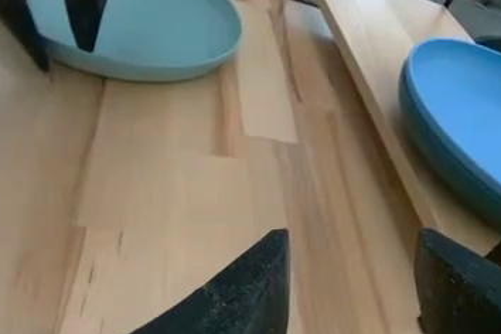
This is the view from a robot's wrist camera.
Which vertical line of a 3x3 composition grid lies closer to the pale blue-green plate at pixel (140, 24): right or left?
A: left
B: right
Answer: A: left
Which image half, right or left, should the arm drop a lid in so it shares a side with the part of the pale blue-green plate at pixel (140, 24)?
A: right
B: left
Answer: B: left
